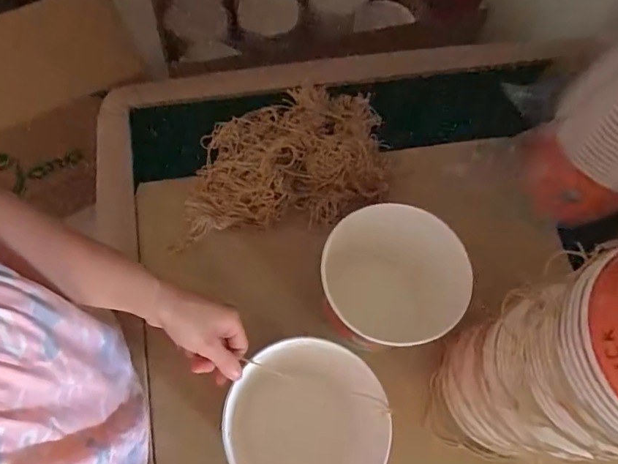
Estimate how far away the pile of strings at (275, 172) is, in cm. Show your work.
Edge pixels: (197, 171), (388, 171)
True size: about 28.0 cm
Size in pixels = 388 - 197 = 191 px
Focal length: about 480 px
Distance from the camera = focal length * true size / size in pixels = 480 * 28.0 / 191 = 70.4 cm
